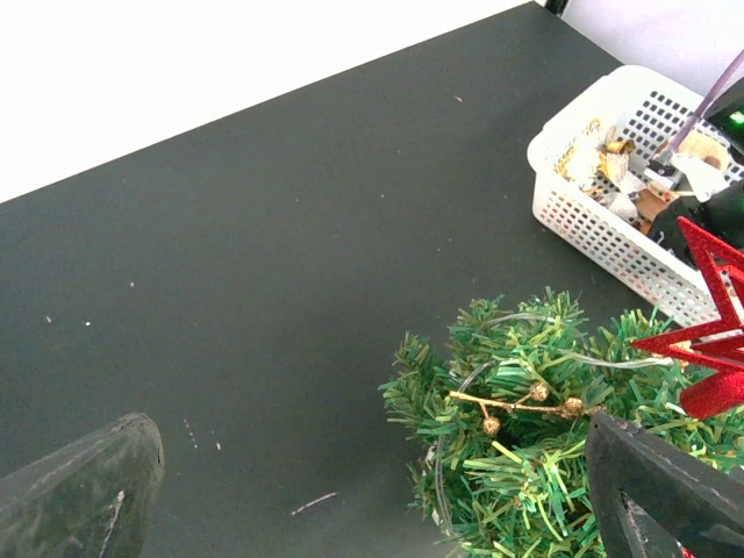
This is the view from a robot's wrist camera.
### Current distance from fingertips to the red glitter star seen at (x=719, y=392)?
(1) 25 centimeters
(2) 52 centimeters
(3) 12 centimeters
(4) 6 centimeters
(3) 12 centimeters

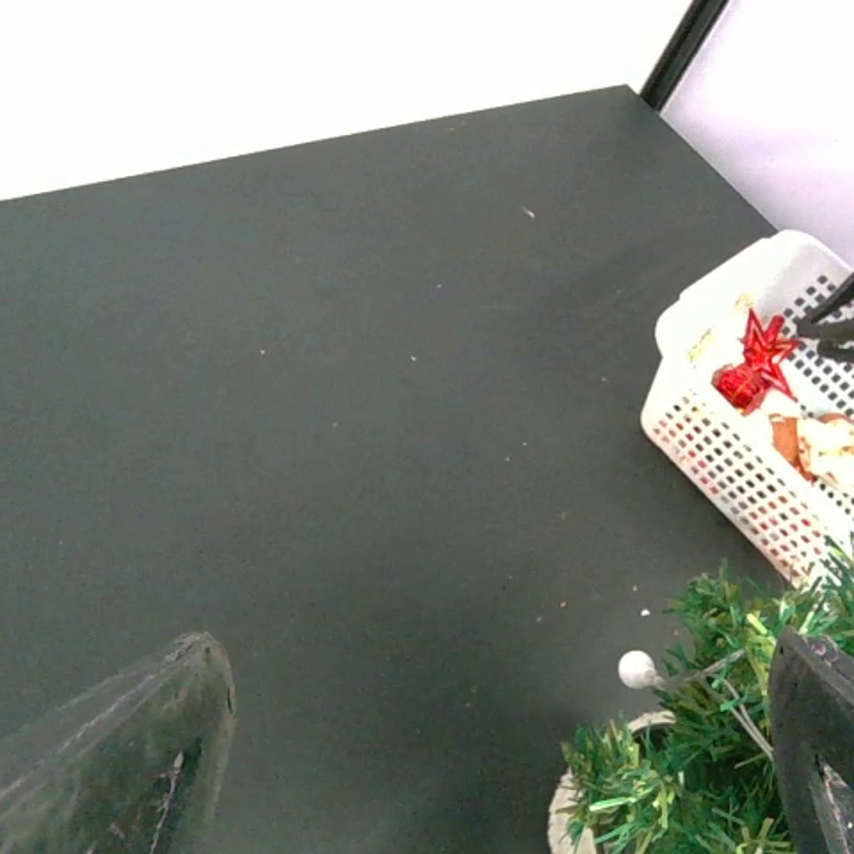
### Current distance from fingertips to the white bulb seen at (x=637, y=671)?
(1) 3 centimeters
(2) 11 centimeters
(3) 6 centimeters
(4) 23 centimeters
(4) 23 centimeters

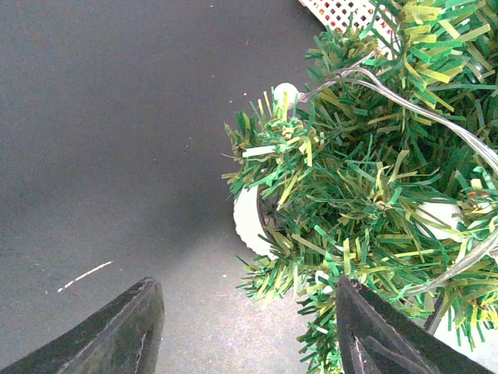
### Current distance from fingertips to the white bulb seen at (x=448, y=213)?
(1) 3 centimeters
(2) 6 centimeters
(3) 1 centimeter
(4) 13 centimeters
(2) 6 centimeters

